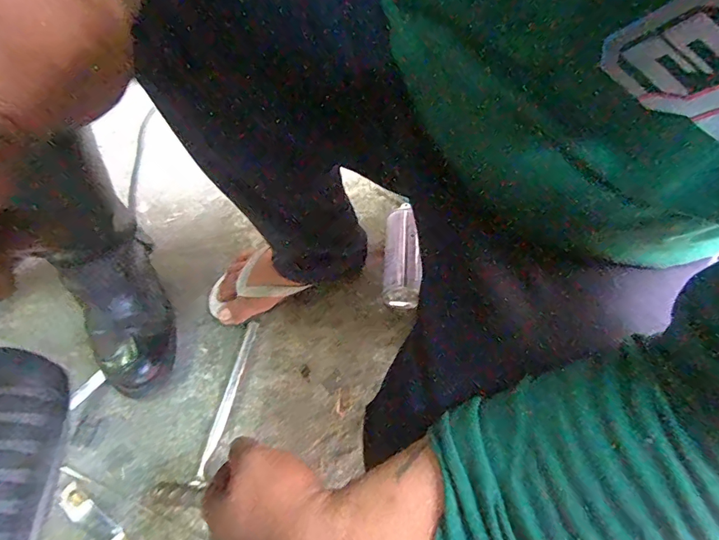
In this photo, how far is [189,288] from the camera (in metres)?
0.723

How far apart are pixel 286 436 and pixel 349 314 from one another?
20.2 centimetres

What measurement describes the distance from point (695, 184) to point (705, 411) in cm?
13.4

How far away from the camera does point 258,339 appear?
2.277ft

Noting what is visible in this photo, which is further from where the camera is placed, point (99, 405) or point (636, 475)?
point (99, 405)

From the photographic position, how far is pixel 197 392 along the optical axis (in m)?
0.653

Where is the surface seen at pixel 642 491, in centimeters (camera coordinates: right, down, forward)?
(13.5, 10.6, 21.2)

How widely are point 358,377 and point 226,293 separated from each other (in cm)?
24.1

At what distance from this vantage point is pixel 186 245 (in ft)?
2.544

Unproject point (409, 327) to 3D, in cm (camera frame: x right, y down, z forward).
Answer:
(7.7, 8.9, 69.8)

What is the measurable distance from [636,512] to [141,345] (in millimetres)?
612

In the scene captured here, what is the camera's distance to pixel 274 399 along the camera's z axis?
2.131 ft

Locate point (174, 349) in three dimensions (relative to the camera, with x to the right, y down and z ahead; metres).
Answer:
(-0.274, 0.118, 0.669)

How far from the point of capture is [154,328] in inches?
25.82

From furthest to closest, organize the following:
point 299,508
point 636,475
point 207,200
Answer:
point 207,200, point 299,508, point 636,475

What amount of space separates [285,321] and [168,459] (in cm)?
24.3

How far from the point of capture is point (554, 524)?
21.8 centimetres

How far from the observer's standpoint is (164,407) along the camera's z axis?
0.643 metres

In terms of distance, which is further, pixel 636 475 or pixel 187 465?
pixel 187 465

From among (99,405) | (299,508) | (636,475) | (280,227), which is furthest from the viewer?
(99,405)

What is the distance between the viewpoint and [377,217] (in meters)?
0.828

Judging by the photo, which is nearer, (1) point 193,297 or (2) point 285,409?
(2) point 285,409

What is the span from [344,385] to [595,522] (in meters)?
0.470
